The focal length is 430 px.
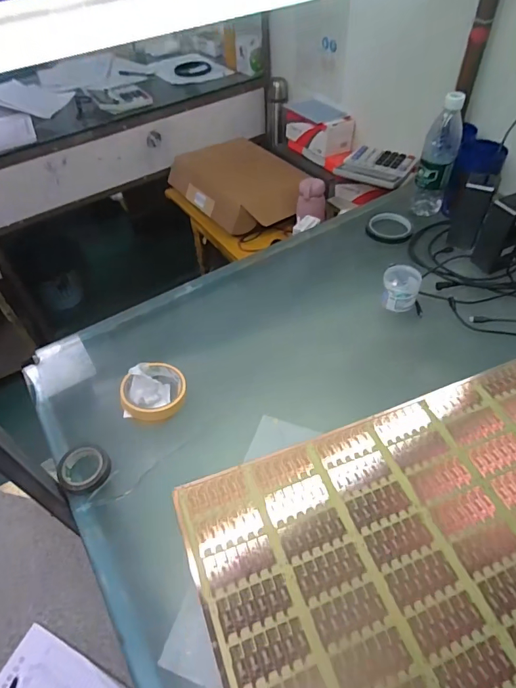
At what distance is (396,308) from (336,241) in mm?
186

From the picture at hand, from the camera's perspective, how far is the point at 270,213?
1097 mm

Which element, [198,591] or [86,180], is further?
[86,180]

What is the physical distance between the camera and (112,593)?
0.470m

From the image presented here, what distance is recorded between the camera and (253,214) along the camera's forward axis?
1.090 metres

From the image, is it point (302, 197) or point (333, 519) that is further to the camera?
point (302, 197)

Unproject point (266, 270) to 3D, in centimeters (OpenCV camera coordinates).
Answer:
(1.6, -13.6, 78.8)

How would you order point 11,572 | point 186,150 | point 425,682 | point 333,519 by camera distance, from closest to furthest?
point 425,682 < point 333,519 < point 11,572 < point 186,150

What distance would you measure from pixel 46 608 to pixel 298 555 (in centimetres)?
45.6

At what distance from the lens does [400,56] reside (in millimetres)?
940

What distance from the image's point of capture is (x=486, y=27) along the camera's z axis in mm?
745

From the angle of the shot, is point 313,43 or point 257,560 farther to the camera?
point 313,43

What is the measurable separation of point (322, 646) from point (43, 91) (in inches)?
61.24

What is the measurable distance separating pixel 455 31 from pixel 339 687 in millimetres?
1042

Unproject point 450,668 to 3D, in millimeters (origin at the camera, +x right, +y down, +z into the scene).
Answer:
(182, 308, 406)

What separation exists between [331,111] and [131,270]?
1164 millimetres

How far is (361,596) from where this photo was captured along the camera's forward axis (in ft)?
1.467

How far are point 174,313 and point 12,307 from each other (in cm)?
79.8

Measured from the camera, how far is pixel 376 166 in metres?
1.012

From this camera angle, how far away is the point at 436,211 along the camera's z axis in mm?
867

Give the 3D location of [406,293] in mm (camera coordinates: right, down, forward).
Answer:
(240, -82, 693)

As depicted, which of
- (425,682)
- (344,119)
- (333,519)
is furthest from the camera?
(344,119)

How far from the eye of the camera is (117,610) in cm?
45.7
